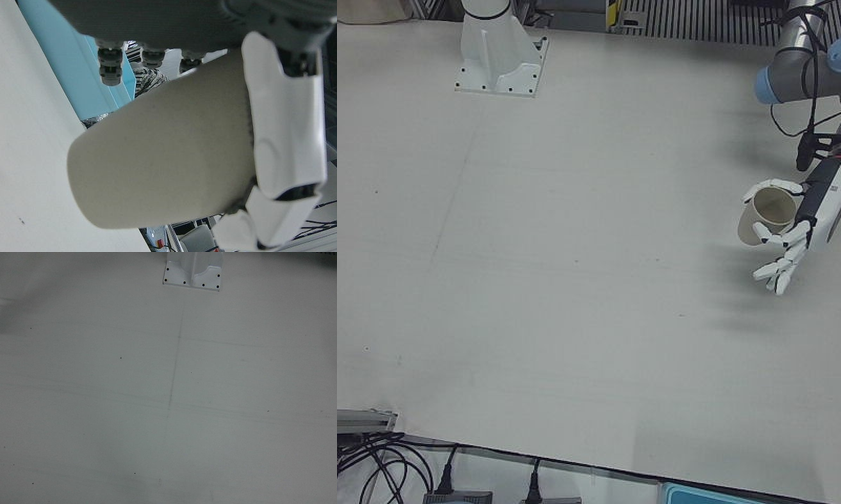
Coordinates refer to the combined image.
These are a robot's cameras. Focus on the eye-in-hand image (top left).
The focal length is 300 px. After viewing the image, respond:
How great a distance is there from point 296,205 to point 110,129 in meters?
0.072

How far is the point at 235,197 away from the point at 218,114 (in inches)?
1.18

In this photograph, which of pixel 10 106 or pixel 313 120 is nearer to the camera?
pixel 313 120

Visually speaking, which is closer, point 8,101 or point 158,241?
point 8,101

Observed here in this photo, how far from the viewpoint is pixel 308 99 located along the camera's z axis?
0.074 metres

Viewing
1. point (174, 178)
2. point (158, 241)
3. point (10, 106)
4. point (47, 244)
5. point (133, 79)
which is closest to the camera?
point (174, 178)

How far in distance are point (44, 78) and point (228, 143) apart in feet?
1.648

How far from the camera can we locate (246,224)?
9.6 cm

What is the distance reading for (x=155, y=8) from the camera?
80mm

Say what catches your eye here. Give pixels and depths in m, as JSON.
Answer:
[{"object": "cup", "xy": [165, 160], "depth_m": 0.106}]

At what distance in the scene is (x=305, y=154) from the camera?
0.077 metres

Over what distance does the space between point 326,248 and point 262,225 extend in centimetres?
87.9

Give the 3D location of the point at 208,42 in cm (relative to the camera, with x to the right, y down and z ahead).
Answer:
(1.3, -2.7, 9.6)

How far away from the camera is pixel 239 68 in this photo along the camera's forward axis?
0.103 metres

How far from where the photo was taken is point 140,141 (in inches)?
4.36

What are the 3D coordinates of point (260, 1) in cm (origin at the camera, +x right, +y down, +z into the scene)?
(2.0, -2.8, 6.6)

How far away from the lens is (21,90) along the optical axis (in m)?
0.440

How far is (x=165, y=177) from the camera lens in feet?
0.351
